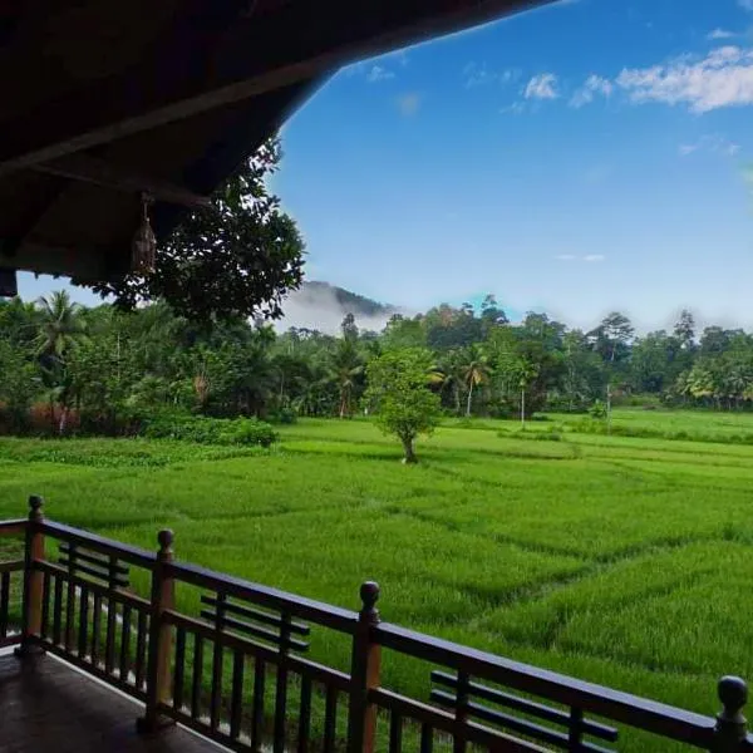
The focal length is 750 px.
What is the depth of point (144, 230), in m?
2.166
